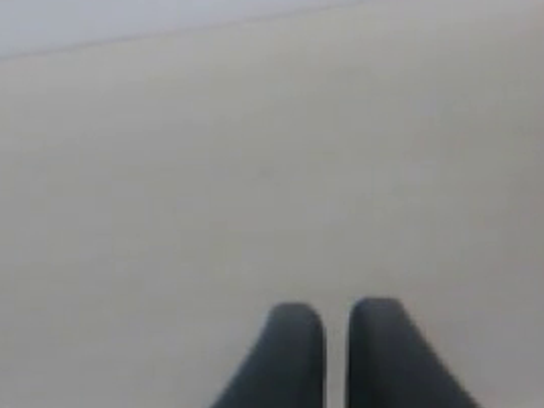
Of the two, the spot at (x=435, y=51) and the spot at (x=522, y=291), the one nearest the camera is the spot at (x=522, y=291).
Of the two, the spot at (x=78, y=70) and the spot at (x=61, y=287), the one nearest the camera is the spot at (x=61, y=287).
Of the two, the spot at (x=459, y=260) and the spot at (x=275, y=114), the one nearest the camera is the spot at (x=459, y=260).
